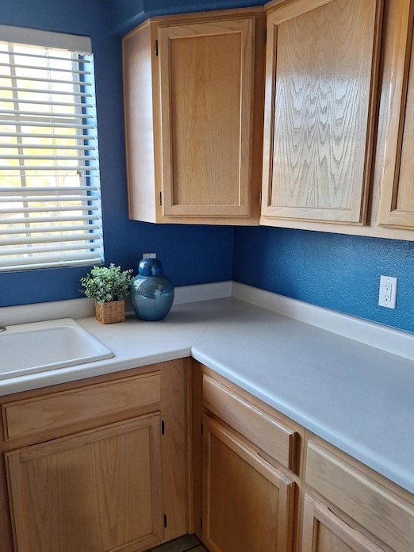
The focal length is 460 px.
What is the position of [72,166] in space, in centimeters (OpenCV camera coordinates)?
(-61, -50, 206)

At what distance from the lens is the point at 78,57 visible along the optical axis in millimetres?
2014

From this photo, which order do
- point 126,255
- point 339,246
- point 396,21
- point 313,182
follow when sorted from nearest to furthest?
point 396,21
point 313,182
point 339,246
point 126,255

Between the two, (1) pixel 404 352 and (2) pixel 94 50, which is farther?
(2) pixel 94 50

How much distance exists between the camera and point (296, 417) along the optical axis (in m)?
1.24

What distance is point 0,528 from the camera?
1463 millimetres

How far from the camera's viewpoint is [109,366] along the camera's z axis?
154 centimetres

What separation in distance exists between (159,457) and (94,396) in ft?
1.28

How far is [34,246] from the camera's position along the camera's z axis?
2027 mm

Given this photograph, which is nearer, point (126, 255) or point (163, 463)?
point (163, 463)

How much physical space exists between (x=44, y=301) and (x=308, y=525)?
1.40 metres

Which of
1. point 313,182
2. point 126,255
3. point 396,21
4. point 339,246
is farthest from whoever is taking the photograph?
point 126,255

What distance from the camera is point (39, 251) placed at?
2011 millimetres

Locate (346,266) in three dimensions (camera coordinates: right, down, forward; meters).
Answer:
(0.55, -0.04, 1.83)

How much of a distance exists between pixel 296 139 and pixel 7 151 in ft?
3.92

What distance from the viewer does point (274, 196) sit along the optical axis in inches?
68.1

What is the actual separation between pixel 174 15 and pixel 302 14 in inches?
20.3

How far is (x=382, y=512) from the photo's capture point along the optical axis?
1.03 metres

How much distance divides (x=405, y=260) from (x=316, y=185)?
0.41m

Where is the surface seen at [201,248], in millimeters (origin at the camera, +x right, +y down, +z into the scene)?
(-32, -142, 2384)

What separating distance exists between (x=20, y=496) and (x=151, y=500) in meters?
0.51

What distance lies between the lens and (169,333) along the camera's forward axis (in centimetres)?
187

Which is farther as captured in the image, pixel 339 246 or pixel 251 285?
pixel 251 285
